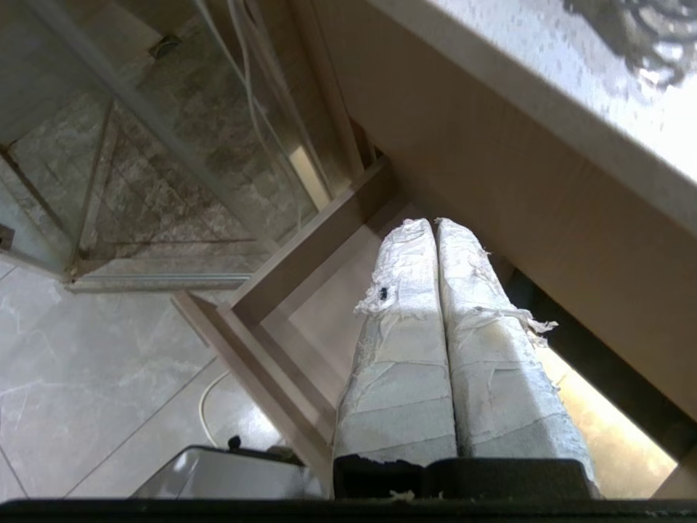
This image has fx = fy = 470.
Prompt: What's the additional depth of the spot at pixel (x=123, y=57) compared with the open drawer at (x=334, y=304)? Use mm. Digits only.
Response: 618

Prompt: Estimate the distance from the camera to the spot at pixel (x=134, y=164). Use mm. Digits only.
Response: 1375

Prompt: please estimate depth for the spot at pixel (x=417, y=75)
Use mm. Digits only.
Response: 444

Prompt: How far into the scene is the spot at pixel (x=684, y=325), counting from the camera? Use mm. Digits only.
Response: 388

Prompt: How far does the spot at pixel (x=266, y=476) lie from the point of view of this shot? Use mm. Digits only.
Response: 826

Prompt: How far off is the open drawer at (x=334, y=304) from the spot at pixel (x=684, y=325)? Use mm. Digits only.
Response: 597

